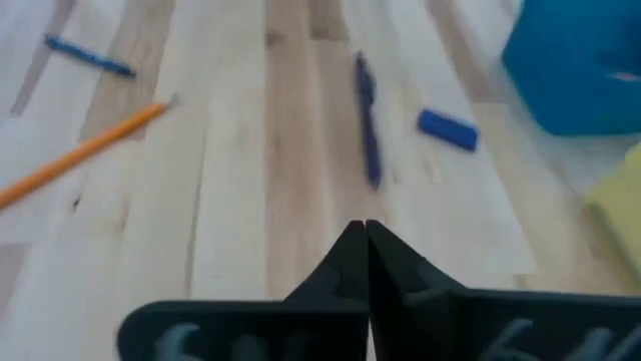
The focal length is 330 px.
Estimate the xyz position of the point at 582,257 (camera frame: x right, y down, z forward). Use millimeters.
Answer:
(176, 50, 221)

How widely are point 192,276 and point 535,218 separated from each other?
0.236m

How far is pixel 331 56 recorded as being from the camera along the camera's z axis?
0.304 metres

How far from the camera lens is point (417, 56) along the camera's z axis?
31.5 centimetres

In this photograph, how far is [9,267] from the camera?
7.37 inches

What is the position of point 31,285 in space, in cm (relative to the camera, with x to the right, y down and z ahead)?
(-16.7, 5.8, 18.3)

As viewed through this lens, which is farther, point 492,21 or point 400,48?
point 492,21

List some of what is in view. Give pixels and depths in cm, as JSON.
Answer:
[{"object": "dark pen", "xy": [368, 118], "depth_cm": 26.7}]

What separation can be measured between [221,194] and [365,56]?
0.616ft

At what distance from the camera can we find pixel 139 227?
0.206 meters

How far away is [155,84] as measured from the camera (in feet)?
0.878

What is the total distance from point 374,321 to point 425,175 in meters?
0.175

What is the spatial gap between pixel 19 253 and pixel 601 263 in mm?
371

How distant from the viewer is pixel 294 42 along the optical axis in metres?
0.310

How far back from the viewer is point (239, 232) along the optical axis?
21.0cm

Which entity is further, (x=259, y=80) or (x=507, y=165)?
(x=259, y=80)

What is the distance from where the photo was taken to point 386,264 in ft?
0.240

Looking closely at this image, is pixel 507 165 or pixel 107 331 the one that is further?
pixel 507 165
